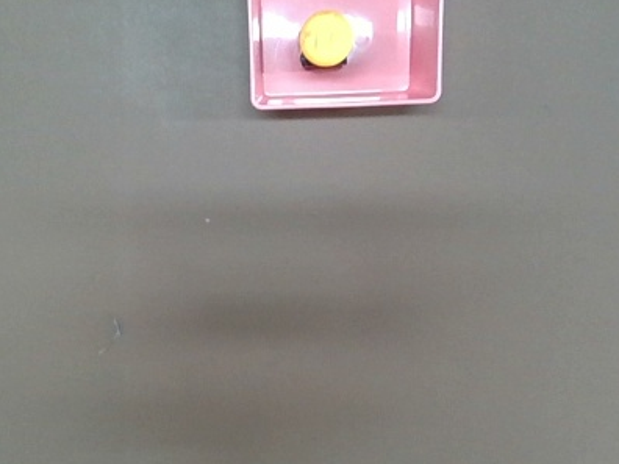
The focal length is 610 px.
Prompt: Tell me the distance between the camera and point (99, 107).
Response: ~52.2 centimeters.

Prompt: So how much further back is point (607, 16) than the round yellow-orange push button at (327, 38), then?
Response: ~9.2 centimeters.

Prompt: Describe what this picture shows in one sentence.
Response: A pink tray holding a round yellow object with a dark base sits at the top edge of a mostly empty grey surface.

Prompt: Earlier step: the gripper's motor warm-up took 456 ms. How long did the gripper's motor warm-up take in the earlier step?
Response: The motor warm-up took 456 ms.

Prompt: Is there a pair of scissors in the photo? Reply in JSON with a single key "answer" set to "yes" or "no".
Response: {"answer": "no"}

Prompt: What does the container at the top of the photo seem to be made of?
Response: It seems to be made of shiny plastic.

